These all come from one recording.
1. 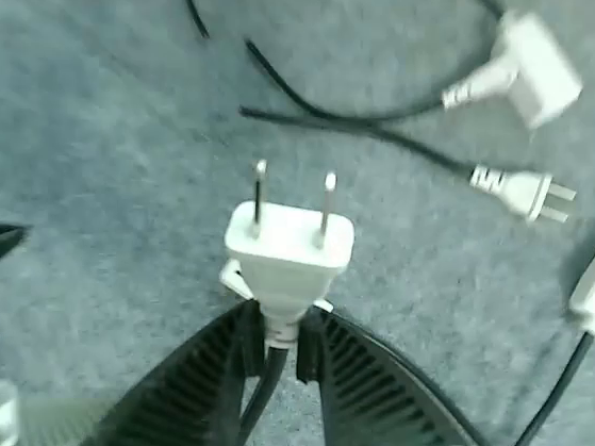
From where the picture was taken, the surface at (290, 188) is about 10.6 inches away.
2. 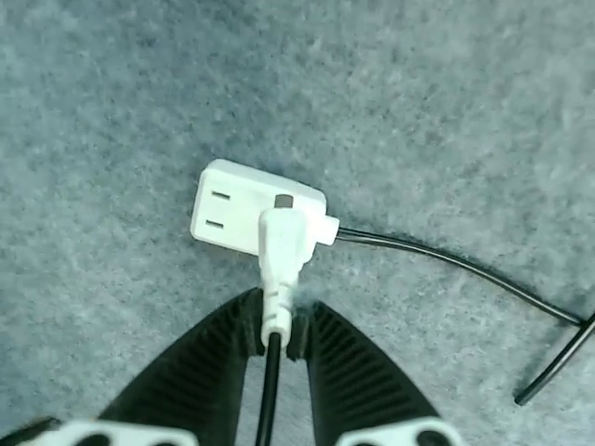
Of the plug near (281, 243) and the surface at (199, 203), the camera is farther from the surface at (199, 203).
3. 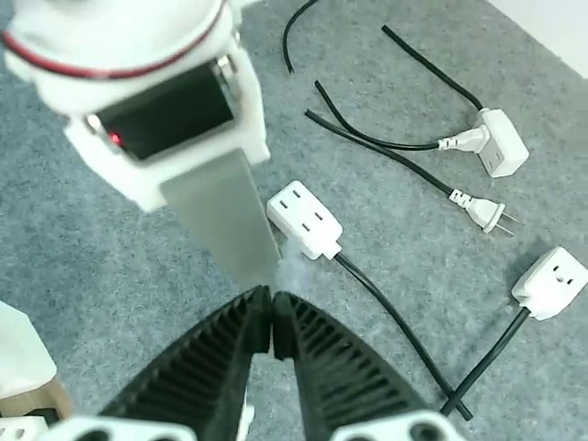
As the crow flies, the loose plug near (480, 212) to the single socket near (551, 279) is 2.5 inches.
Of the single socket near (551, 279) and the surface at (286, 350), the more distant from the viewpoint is the single socket near (551, 279).
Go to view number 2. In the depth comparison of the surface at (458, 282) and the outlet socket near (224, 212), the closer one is the outlet socket near (224, 212).
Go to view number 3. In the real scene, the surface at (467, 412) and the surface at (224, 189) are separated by 8.5 inches, point to point.
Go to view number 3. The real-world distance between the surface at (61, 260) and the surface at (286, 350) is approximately 8.0 inches.
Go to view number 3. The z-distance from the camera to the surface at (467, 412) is 9.7 inches.
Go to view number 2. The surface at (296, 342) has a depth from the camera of 4.7 inches.
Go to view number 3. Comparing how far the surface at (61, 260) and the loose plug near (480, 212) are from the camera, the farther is the loose plug near (480, 212).
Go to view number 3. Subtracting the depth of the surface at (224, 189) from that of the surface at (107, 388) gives 4.6 inches.
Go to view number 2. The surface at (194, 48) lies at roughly 6.3 inches from the camera.
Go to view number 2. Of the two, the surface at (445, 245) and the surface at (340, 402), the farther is the surface at (445, 245).
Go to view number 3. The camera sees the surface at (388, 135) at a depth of 13.4 inches.
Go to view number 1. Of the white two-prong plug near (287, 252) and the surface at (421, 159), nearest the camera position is the white two-prong plug near (287, 252).
